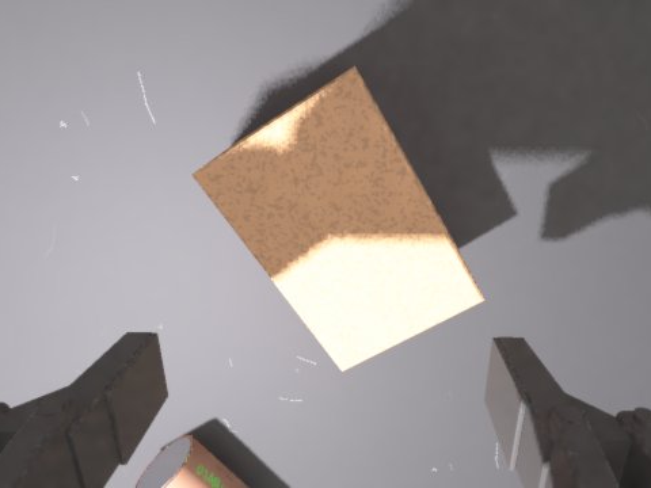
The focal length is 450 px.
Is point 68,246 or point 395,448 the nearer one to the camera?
point 68,246

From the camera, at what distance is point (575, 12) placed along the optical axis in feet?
0.464

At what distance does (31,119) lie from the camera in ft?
0.553

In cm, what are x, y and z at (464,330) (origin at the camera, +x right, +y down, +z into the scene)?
(6.1, 3.8, 19.1)

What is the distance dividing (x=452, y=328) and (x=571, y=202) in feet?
0.232

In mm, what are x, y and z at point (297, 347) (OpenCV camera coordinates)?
(-12, 46, 200)

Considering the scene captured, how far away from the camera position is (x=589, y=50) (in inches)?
5.72

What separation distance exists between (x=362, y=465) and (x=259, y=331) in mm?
92

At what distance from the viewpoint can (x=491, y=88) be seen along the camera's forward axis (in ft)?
0.500

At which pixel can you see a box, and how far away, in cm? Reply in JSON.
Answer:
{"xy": [342, 222], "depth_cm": 13.2}

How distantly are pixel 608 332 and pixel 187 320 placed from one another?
0.598ft

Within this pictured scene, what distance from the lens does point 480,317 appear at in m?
0.188

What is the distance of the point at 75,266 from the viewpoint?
0.625 feet

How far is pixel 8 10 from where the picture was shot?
6.10 inches

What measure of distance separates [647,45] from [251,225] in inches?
5.68

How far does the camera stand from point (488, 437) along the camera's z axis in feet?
0.701

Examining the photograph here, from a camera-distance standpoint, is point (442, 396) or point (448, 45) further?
point (442, 396)
